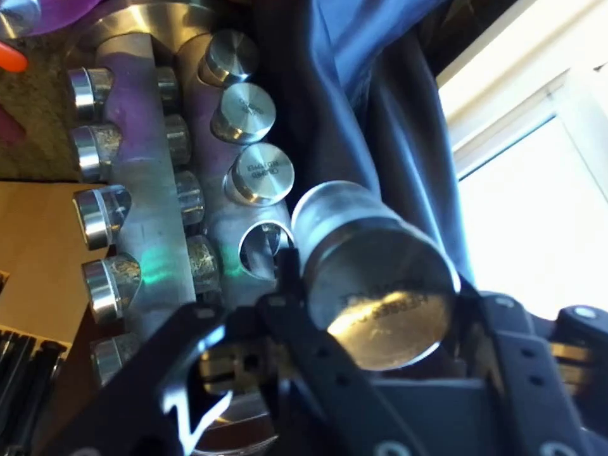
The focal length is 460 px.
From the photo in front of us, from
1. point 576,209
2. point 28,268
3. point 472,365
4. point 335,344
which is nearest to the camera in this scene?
point 335,344

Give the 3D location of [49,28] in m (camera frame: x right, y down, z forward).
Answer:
(-0.204, -0.159, 0.360)

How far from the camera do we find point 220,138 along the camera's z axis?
0.36m

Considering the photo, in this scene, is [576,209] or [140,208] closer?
[140,208]

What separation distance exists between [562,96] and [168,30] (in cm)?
37.9

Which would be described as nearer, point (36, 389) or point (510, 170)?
point (36, 389)

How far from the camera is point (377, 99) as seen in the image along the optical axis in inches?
19.13

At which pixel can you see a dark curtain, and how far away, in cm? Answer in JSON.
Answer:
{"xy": [348, 120], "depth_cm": 37.8}

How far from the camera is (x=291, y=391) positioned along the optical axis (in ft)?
0.34

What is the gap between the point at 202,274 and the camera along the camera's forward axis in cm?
32.8

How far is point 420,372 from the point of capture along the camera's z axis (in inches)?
18.47

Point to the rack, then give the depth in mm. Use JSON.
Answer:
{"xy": [144, 165], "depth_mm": 338}

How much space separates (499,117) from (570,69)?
0.249 ft

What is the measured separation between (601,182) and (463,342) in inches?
15.12

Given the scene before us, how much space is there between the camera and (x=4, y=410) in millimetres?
454

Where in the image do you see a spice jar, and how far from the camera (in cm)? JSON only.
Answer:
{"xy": [379, 292], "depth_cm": 14.1}

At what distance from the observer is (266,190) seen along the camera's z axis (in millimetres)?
333

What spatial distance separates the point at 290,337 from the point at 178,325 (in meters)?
0.03

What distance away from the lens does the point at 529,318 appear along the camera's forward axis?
123 millimetres

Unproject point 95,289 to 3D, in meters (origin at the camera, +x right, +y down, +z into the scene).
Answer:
(-0.138, 0.040, 0.298)
